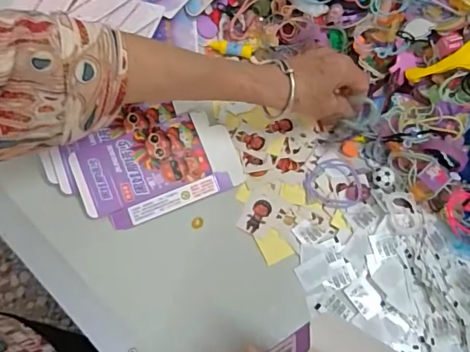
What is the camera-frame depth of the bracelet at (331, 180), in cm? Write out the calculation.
Opposite edges: (303, 186), (366, 186)
Actual size across the line of sight: about 6.3 cm
Apparent size = 366 - 303 = 63 px
Focal length: about 440 px
Depth = focal length * actual size / apparent size = 440 * 6.3 / 63 = 44.0 cm
